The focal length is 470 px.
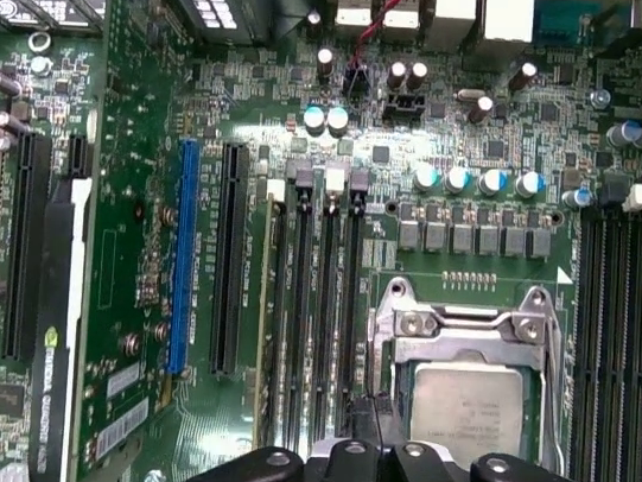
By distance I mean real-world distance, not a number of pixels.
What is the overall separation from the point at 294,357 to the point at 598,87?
16.4 centimetres

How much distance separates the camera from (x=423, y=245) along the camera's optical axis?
0.608 ft

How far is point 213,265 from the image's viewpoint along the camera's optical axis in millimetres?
189

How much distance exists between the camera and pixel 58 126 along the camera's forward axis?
0.193 m

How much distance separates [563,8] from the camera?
17.7 cm

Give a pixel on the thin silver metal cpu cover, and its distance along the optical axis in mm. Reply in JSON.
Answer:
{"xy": [465, 323], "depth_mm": 181}

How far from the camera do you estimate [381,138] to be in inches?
7.44

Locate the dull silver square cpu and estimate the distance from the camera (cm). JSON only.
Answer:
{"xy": [468, 407], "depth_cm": 17.7}

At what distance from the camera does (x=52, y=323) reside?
0.120 meters

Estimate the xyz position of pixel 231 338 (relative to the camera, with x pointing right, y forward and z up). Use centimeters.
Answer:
(-3.4, 18.2, -3.8)

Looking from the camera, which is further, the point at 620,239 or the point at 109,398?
the point at 620,239

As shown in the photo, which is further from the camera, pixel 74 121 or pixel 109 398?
pixel 74 121

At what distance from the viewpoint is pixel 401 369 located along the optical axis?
0.183 m

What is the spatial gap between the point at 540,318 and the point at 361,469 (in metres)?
0.111

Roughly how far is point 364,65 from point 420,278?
0.084 meters

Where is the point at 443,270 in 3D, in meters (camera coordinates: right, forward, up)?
(0.049, 0.186, -0.012)

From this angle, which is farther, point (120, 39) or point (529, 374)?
point (529, 374)

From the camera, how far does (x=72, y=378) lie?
119mm

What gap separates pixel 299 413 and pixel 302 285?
50mm
